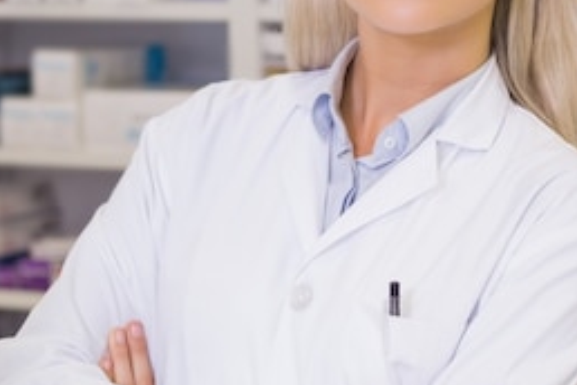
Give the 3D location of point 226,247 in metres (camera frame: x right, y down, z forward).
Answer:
(-0.07, 0.06, 2.41)

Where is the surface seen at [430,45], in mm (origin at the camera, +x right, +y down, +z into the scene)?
(152, -157, 2432)

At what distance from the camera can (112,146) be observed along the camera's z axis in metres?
4.64

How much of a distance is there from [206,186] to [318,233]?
0.59 feet

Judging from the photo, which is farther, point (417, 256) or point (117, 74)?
point (117, 74)

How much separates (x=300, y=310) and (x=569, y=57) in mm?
438

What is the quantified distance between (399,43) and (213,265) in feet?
1.02

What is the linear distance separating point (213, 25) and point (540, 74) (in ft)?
8.09

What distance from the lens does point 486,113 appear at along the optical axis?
2387 millimetres

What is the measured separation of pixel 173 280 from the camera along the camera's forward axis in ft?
8.03

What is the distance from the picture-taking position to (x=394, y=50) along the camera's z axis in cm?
244

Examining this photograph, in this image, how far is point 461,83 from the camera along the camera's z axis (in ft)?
7.94

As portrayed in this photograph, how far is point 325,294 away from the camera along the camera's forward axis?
2.32 metres

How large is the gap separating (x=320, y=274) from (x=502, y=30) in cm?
38

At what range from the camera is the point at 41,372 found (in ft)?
7.91

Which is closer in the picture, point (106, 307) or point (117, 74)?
point (106, 307)

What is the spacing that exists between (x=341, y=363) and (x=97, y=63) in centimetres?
251

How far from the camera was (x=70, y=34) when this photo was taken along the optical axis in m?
5.09

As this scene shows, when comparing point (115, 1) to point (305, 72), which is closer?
point (305, 72)

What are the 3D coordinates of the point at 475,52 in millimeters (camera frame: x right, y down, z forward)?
(202, -151, 2456)

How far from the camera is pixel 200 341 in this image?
238cm
